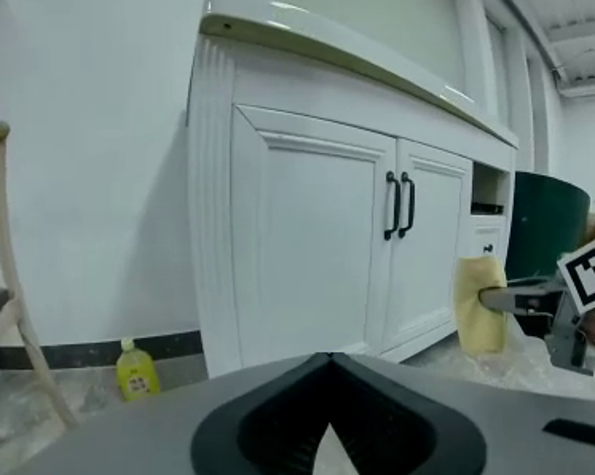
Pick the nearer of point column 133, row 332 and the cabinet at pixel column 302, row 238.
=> cabinet at pixel column 302, row 238
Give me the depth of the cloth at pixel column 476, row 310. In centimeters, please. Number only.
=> 29.1
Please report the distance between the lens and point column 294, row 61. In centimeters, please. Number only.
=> 29.3
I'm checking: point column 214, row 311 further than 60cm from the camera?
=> No
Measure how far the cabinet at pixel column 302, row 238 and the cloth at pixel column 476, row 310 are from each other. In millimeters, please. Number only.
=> 282
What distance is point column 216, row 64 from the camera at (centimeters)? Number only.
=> 25.5
